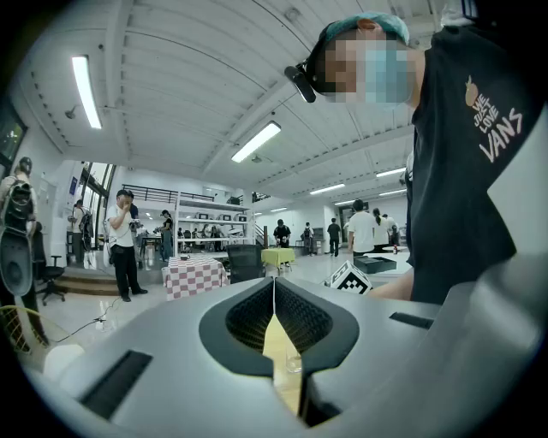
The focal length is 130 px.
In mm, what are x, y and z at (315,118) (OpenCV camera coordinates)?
(711, -1746, 1869)

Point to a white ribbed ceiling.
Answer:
[179, 77]

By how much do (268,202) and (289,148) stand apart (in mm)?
3229

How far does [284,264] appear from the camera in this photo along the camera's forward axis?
4305mm

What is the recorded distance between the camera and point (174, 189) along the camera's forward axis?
21.541 ft

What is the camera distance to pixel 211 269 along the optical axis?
4.460ft

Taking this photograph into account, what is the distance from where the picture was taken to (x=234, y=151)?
9.075 ft

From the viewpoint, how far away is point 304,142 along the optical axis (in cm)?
254.3

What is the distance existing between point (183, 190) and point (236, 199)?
5.729 m

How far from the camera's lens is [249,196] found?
4.423 metres

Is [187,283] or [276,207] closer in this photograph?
[187,283]

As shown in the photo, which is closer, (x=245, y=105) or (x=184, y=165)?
(x=245, y=105)

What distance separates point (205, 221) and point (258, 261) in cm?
183.2

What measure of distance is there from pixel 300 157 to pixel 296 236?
3.562 meters

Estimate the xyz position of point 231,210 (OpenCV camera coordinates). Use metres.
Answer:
(-1.274, -0.244, 3.701)

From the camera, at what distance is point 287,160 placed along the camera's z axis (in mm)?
3287

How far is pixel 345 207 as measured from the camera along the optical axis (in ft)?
17.936

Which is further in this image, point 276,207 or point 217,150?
point 276,207
